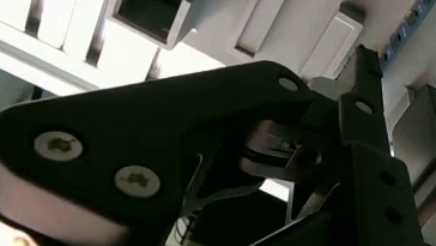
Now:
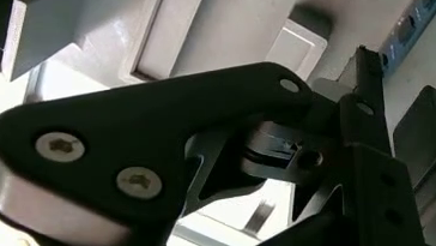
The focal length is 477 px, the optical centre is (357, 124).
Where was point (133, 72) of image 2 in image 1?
[236, 48]
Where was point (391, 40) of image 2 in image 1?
[402, 25]
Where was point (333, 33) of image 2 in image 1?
[365, 21]
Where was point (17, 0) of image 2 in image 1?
[184, 1]
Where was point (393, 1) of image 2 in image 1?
[404, 0]
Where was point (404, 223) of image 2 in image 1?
on the gripper
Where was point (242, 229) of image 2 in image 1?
hidden
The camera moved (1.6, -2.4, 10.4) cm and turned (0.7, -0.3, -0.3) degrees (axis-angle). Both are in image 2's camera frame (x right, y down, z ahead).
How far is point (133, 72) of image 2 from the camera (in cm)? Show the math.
Same point in image 1: (236, 48)
Lens distortion: small
With the camera's turn undone = (236, 48) rotated by (-0.7, 0.3, 0.3) degrees = (239, 53)
Parallax in x = 239 - 133 = 106 px
Pixels from centre = 239 - 357 = -118 px
Depth = (focal length * move right - pixels from centre * move ahead) / parallax = (477 * 1.6 - (-118) * 10.4) / 106 = (763.2 - (-1227.2)) / 106 = 1990.4 / 106 = 18.8 cm
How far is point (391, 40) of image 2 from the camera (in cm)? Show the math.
Same point in image 1: (402, 25)
Lens distortion: small
With the camera's turn undone = (402, 25) rotated by (-0.7, 0.3, 0.3) degrees = (405, 31)
Parallax in x = 405 - 391 = 14 px
Pixels from centre = 405 - 357 = 48 px
Depth = (focal length * move right - pixels from centre * move ahead) / parallax = (477 * 1.6 - 48 * 10.4) / 14 = (763.2 - 499.2) / 14 = 264 / 14 = 18.9 cm
